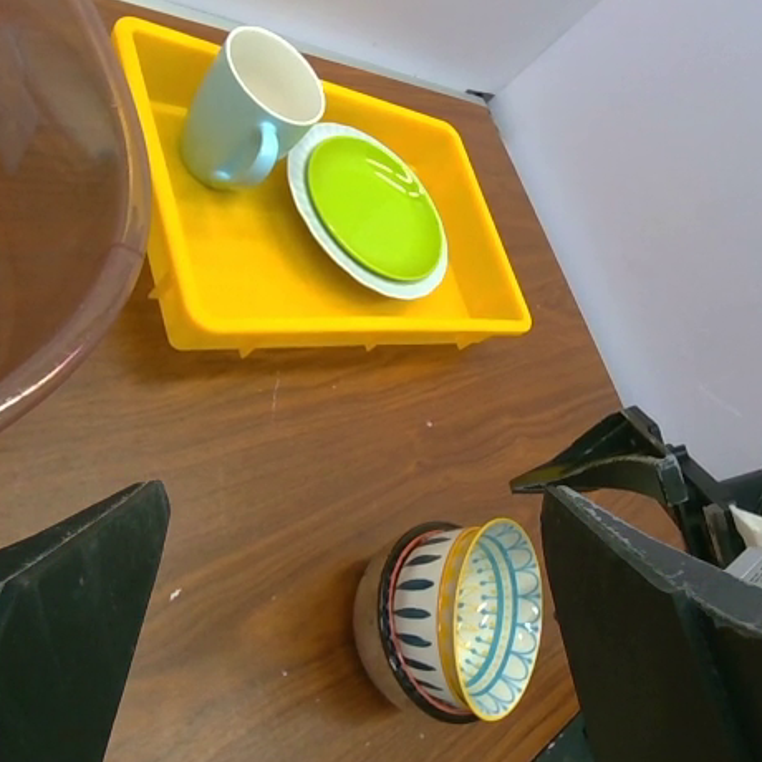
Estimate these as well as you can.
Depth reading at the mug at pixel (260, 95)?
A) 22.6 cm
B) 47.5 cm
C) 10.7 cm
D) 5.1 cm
B
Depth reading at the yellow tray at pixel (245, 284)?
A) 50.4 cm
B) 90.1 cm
A
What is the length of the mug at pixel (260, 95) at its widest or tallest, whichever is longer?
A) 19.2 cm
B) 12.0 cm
B
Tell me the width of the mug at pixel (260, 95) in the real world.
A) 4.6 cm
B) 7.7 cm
B
